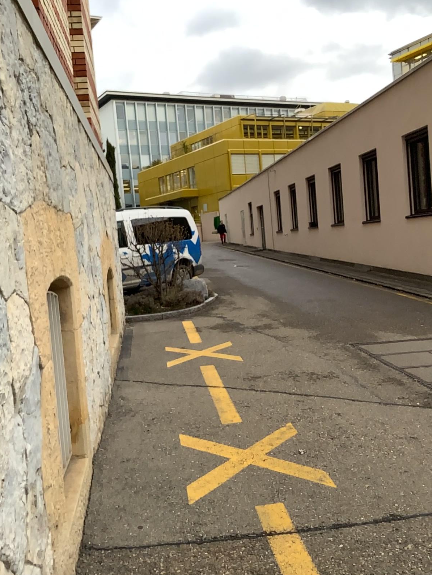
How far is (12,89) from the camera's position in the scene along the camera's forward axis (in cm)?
203

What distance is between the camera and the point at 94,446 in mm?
3786

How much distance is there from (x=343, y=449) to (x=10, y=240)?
260cm

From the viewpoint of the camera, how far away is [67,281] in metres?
3.13

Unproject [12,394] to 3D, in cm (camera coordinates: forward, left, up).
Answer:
(177, 61, -32)

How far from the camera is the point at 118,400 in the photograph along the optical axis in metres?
4.80

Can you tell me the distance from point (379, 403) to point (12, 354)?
329cm

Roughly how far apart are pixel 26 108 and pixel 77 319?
1383 millimetres

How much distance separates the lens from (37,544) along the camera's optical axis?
1862mm

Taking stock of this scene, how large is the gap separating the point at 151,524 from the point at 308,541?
0.76 metres

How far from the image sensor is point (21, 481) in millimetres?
1734

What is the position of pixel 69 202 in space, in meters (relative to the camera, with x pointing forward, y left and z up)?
(3.44, 0.87, 0.50)

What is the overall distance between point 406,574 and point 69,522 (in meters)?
1.36

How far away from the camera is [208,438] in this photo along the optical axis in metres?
3.92

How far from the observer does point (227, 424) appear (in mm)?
4159

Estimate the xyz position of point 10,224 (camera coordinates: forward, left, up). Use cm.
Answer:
(176, 62, 19)

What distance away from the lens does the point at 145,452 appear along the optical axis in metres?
3.73
